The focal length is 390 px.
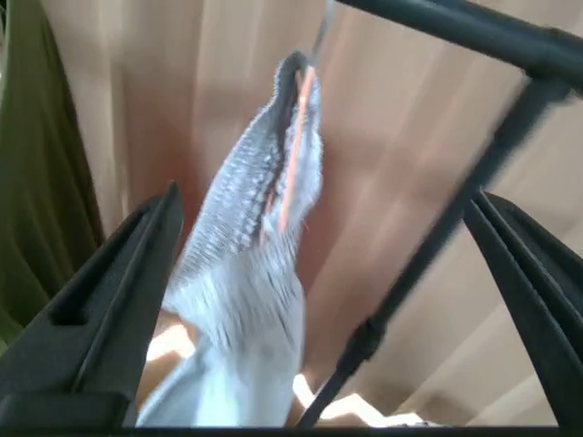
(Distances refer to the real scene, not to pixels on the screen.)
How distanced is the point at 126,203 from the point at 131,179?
66mm

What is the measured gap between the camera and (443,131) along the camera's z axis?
0.541m

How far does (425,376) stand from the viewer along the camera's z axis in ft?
3.369

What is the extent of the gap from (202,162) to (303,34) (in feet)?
0.865

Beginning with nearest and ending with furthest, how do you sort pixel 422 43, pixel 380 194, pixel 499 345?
pixel 422 43 < pixel 380 194 < pixel 499 345

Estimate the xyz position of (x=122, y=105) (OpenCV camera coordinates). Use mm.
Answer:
(-247, -166, 579)

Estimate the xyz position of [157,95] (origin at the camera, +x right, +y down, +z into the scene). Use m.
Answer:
(-0.189, -0.174, 0.558)

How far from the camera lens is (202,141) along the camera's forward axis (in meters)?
0.609

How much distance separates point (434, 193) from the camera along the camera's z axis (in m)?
0.625

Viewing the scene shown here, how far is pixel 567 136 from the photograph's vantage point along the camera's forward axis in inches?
20.73

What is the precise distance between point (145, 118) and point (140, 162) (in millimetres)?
91

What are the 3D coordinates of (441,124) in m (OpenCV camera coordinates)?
(0.204, -0.128, 0.533)

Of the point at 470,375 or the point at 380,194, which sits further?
the point at 470,375

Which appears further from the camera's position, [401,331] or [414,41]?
[401,331]

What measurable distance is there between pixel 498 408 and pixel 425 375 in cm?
20.7

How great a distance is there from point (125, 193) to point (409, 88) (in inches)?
20.17

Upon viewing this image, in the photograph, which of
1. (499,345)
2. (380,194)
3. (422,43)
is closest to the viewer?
(422,43)

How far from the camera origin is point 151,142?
0.622 m

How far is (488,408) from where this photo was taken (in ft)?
3.406

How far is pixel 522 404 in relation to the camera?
97.9 centimetres

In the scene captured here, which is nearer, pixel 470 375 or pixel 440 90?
pixel 440 90

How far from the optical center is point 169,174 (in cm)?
66.7

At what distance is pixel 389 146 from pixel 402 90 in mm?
90
